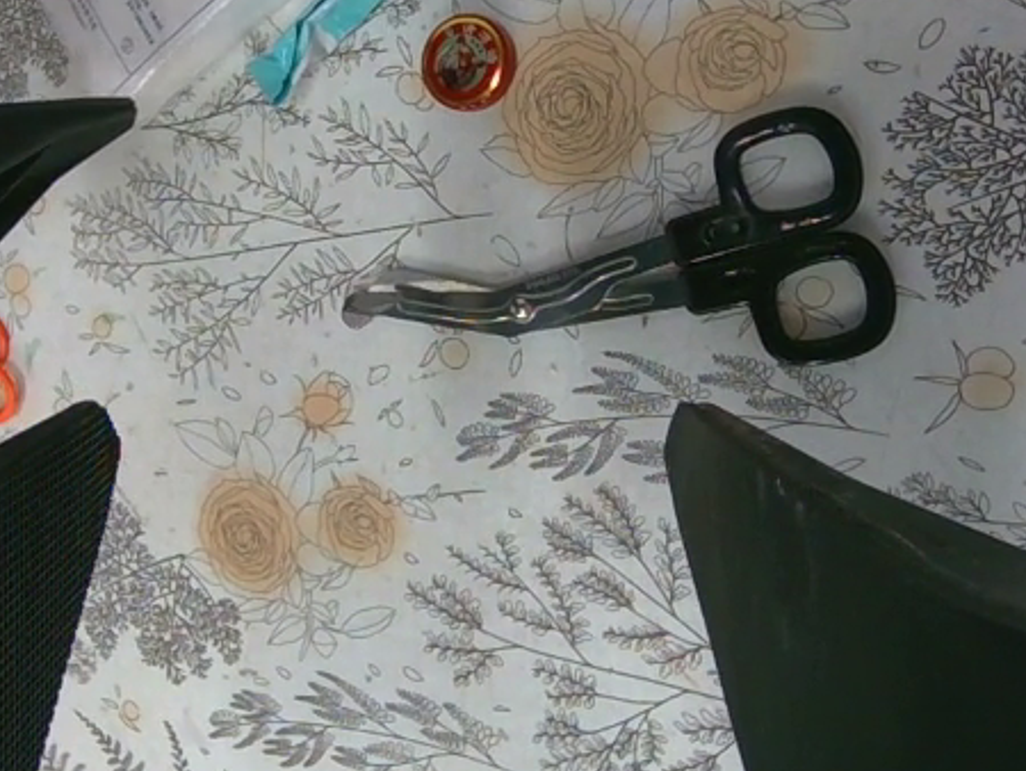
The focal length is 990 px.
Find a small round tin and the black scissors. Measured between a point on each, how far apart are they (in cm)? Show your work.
Small round tin: pixel (470, 49), depth ≈ 26.7 cm
Black scissors: pixel (726, 254), depth ≈ 24.6 cm
Difference in the image plane ≈ 8.4 cm
Depth difference = 26.7 - 24.6 = 2.1 cm
Distance = √(difference in the image plane² + depth difference²) = √(8.4² + 2.1²) = 8.7 cm
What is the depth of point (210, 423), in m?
0.327
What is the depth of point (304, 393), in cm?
31.0
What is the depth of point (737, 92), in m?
0.246
